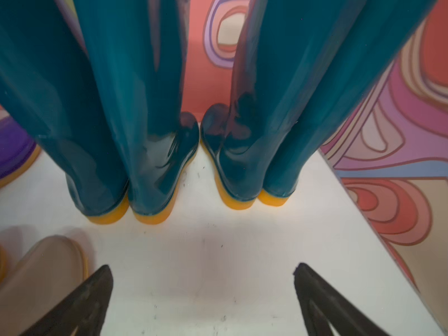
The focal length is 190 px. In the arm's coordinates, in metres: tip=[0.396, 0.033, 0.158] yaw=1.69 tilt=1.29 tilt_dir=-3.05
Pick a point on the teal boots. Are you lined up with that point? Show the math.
Teal boots: pixel (149, 116)
Spot straight below the gripper: (189, 333)
Offset right in the picture ≈ -0.048 m
Offset up in the picture ≈ 0.097 m
Picture right, in the arm's axes = (cos(yaw), sin(yaw)) = (cos(1.69), sin(1.69)) = (-0.119, 0.993)
Picture up, in the arm's axes = (-sin(yaw), cos(yaw)) = (-0.993, -0.119)
Move = offset right × picture right + offset up × picture up = -0.048 × (-0.119, 0.993) + 0.097 × (-0.993, -0.119) = (-0.091, -0.059) m
Goal = tip + move = (0.396, 0.033) + (-0.091, -0.059) = (0.305, -0.026) m
Distance to move = √((-0.091)² + (-0.059)²) = 0.108 m
Lined up (within 0.02 m)? 0.108 ≥ 0.02, so no
